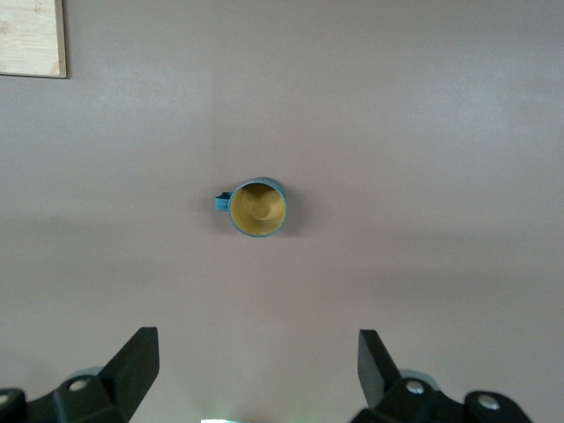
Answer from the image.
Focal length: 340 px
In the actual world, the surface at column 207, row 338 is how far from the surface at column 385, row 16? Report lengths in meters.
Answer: 0.619 m.
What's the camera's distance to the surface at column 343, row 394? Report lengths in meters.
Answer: 0.645 m.
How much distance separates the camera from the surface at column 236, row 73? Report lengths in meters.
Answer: 0.534 m.
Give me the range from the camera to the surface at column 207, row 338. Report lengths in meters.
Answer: 0.629 m.
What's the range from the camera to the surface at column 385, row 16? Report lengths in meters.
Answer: 0.512 m.
